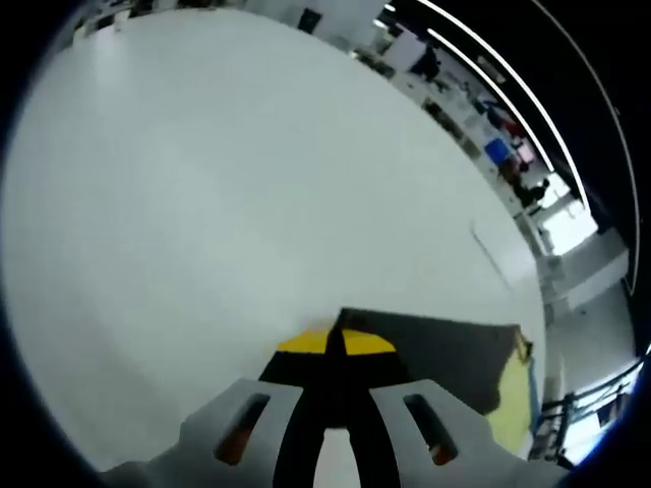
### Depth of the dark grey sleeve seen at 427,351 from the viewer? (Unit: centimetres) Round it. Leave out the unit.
16

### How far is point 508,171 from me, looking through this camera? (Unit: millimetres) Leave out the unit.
1627

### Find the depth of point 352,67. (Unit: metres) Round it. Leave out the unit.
0.56

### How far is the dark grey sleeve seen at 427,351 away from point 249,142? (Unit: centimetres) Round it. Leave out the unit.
25

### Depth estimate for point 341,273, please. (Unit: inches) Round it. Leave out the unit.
6

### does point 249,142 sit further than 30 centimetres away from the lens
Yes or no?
No.

